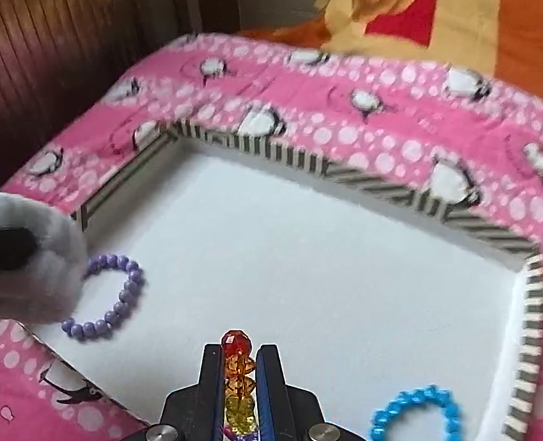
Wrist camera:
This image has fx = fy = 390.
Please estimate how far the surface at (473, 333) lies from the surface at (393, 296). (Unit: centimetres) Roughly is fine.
6 centimetres
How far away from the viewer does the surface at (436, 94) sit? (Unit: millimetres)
381 millimetres
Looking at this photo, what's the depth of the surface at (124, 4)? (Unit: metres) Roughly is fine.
0.56 metres
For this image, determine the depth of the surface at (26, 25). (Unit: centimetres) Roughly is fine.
42 centimetres
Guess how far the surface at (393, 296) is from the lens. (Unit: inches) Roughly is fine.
10 inches
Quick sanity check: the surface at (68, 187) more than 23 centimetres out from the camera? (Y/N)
Y
